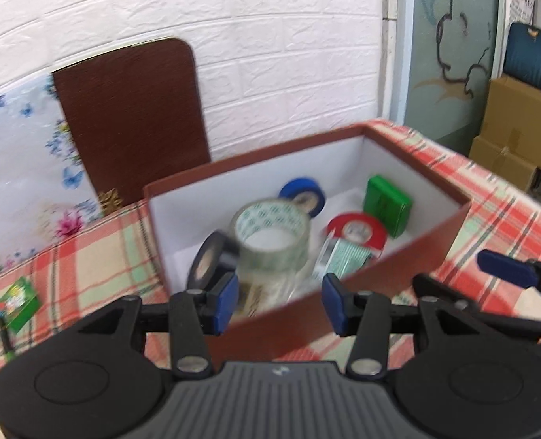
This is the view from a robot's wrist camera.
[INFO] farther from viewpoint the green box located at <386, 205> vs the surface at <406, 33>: the surface at <406, 33>
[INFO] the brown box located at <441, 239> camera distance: 245 millimetres
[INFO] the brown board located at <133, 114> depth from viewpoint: 379 millimetres
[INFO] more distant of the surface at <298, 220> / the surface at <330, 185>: the surface at <330, 185>
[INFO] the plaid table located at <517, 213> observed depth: 352 millimetres
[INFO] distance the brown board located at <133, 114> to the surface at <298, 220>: 282 millimetres
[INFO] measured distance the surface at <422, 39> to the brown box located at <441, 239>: 704 millimetres
